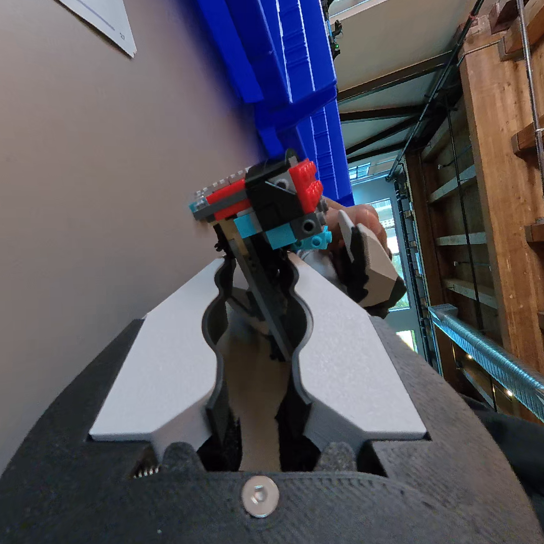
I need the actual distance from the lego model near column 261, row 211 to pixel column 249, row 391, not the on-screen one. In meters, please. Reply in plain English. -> The straight-line distance between the lego model near column 261, row 211 and pixel column 249, row 391 is 0.159 metres.
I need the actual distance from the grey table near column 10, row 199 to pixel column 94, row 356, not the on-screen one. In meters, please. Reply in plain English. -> The straight-line distance between the grey table near column 10, row 199 and pixel column 94, row 356 is 0.054 metres.
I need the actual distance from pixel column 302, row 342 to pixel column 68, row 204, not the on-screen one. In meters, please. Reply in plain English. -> The straight-line distance between pixel column 302, row 342 and pixel column 68, row 204 is 0.093 metres.
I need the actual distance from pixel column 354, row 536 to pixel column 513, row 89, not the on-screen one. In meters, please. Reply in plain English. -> The straight-line distance between pixel column 354, row 536 and pixel column 513, row 89 is 5.877 metres.
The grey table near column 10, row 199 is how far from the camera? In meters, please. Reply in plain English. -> Relative to the camera, the grey table near column 10, row 199 sits at a depth of 0.087 metres.
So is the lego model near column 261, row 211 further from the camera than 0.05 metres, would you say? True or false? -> True
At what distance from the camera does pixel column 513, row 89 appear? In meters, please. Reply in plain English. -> Pixel column 513, row 89 appears at a camera distance of 4.383 metres.
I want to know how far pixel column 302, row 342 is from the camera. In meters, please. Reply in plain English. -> The z-distance from the camera to pixel column 302, row 342 is 0.086 metres.
